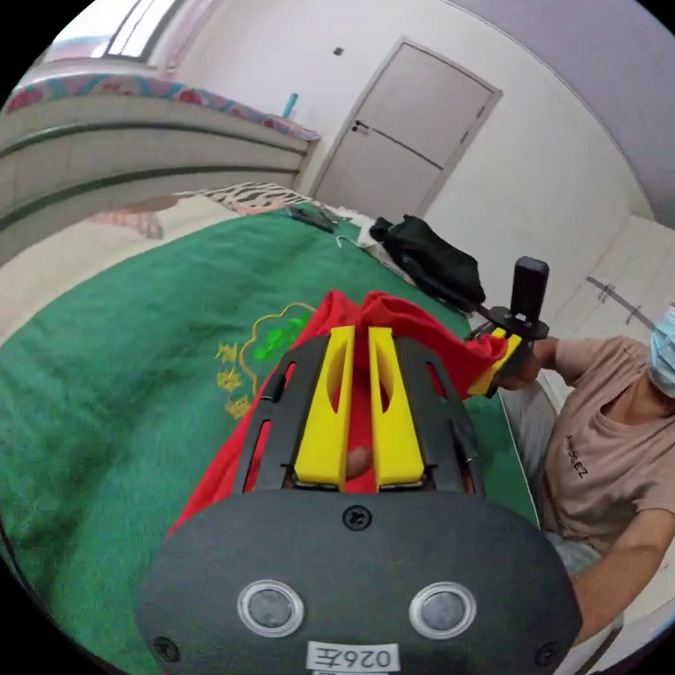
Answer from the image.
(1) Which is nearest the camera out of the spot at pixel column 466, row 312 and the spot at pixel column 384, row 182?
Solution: the spot at pixel column 466, row 312
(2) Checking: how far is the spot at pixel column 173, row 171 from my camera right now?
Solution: 0.870 m
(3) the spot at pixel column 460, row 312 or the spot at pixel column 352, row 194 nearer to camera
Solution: the spot at pixel column 460, row 312
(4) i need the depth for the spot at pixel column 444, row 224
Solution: 2.188 m
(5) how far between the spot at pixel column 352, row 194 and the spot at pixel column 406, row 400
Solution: 2.603 m
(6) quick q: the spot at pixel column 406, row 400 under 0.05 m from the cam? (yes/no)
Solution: no
